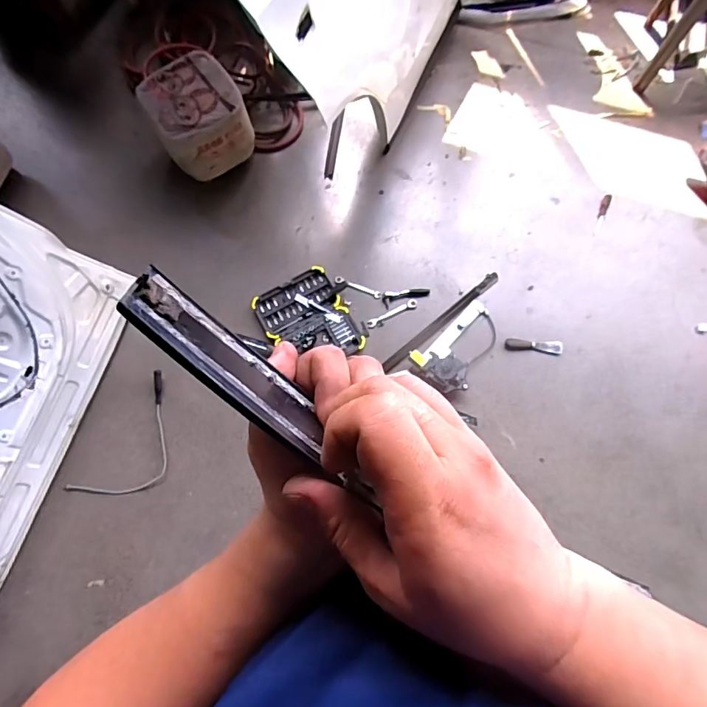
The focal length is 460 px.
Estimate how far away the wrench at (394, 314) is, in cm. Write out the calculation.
Edge pixels: (366, 327), (417, 302)
Real span parallel to the image plane ~ 18.3 cm
Span in the image = sqrt((417 - 366)**2 + (327 - 302)**2) = 57 px
Depth = focal length * real span / span in the image = 460 * 18.3 / 57 = 147.7 cm
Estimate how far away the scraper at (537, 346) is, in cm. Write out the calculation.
Edge pixels: (503, 345), (563, 348)
Real span parallel to the image plane ~ 18.4 cm
Span in the image = sqrt((563 - 503)**2 + (348 - 345)**2) = 60 px
Depth = focal length * real span / span in the image = 460 * 18.4 / 60 = 141.1 cm
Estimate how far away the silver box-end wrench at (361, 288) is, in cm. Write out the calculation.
Edge pixels: (334, 281), (381, 298)
Real span parallel to the image plane ~ 16.2 cm
Span in the image = sqrt((381 - 334)**2 + (298 - 281)**2) = 50 px
Depth = focal length * real span / span in the image = 460 * 16.2 / 50 = 149.0 cm
